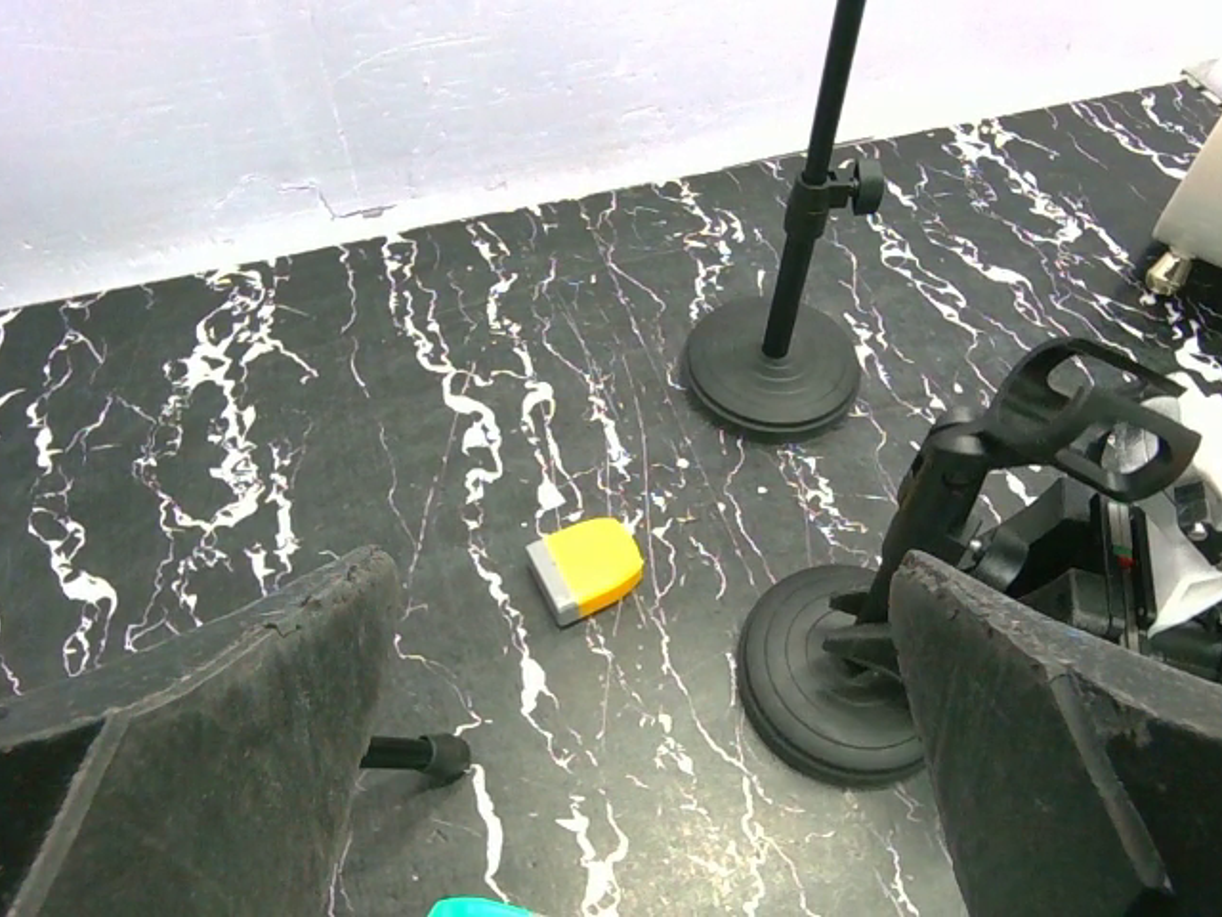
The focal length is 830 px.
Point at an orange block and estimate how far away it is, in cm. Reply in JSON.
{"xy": [589, 570], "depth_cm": 42.1}
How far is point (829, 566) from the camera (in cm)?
44.3
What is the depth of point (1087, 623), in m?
0.273
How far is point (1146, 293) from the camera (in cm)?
58.6
